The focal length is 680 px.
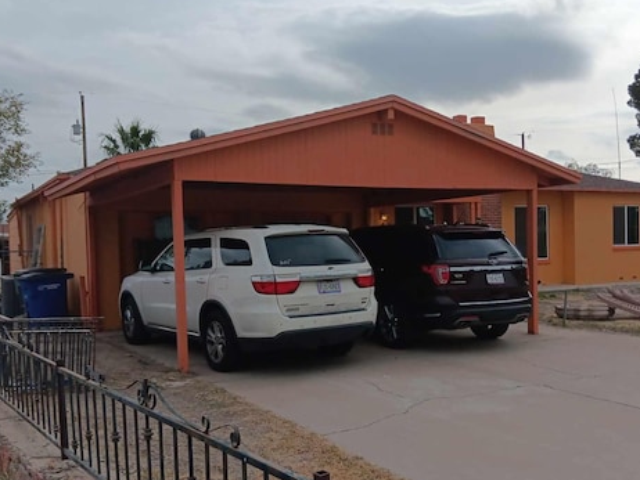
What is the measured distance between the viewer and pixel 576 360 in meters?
8.64

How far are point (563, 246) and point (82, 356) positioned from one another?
50.6 feet

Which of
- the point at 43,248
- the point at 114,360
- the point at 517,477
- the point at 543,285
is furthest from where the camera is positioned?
the point at 543,285

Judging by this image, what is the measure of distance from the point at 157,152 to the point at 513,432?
5.09 metres

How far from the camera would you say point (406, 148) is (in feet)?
32.2

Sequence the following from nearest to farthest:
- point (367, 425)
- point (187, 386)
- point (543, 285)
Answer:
point (367, 425) < point (187, 386) < point (543, 285)

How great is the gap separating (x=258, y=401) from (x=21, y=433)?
238cm

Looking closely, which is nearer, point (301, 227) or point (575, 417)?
point (575, 417)

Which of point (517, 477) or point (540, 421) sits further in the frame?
point (540, 421)

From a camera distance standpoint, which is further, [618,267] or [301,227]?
[618,267]

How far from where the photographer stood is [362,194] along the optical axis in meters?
14.2

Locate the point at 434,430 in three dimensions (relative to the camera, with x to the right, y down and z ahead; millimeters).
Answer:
(969, 1621, 5657)

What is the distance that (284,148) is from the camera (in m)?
8.88

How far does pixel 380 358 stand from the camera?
9015mm

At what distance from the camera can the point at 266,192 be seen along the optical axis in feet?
42.8

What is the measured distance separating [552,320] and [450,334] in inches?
105

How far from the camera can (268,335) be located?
25.1 feet

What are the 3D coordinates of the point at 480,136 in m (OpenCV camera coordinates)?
(2.41, -1.56, 10.19)

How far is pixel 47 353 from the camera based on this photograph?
7461mm

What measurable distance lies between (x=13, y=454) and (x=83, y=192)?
299 inches

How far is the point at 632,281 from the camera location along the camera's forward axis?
67.1ft

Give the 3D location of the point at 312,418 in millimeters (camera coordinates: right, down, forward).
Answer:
(-69, 1633, 6133)

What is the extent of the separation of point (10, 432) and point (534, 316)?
27.1 ft
